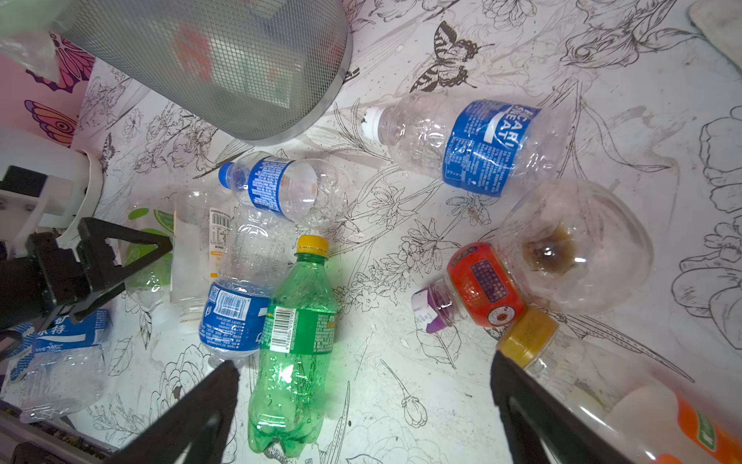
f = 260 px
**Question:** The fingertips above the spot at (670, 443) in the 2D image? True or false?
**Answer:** True.

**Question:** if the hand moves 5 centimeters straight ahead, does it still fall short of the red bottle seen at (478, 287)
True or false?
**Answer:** True.

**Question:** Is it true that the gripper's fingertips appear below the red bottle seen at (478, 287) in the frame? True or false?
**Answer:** True.

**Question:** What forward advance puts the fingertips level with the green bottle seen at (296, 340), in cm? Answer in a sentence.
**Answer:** For the fingertips to be even with the green bottle seen at (296, 340), the arm must advance 8.3 centimeters.

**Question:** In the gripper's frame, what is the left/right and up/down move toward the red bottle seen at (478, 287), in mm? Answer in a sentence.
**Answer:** The gripper should go 73 millimeters to the right and 21 millimeters down.

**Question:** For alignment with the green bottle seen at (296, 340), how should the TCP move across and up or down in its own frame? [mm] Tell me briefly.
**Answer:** It's 54 millimeters to the left and 78 millimeters down.

